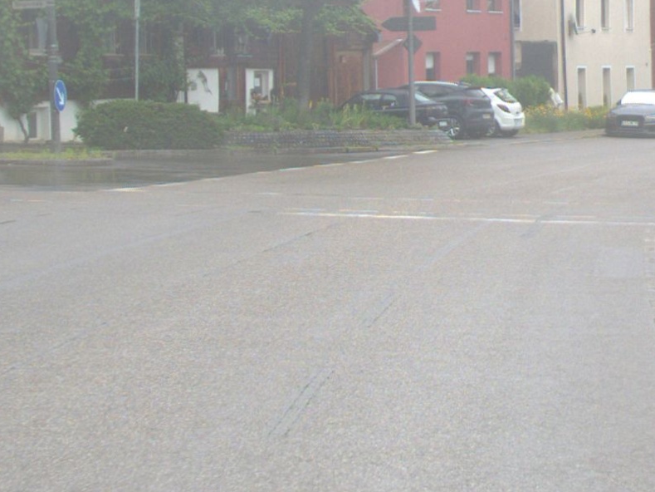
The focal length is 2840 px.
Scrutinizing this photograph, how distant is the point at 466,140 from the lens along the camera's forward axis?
69.4 meters

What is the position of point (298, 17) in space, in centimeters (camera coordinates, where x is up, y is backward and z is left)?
(593, -7458, 76)

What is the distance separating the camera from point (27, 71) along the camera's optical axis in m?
63.9

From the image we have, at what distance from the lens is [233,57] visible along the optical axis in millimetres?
72611

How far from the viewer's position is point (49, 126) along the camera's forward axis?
65.1 meters

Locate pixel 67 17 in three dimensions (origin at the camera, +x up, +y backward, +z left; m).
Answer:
(5.15, -64.94, 5.91)

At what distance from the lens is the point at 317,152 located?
209 feet

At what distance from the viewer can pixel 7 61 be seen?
210 feet

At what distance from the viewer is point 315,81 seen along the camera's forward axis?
77174 mm

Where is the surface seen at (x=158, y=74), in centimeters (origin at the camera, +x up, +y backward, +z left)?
(412, -6887, 409)

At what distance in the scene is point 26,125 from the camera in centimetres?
6432

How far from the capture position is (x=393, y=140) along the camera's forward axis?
6616cm
